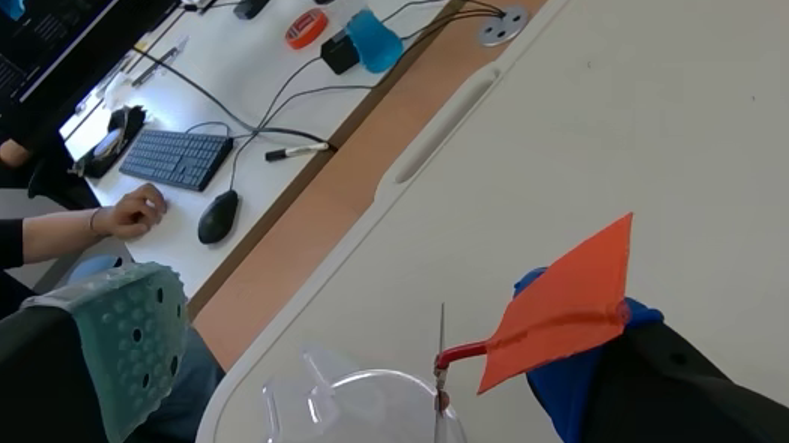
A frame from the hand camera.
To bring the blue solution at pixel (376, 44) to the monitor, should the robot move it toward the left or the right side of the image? left
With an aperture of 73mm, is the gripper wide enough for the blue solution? Yes.
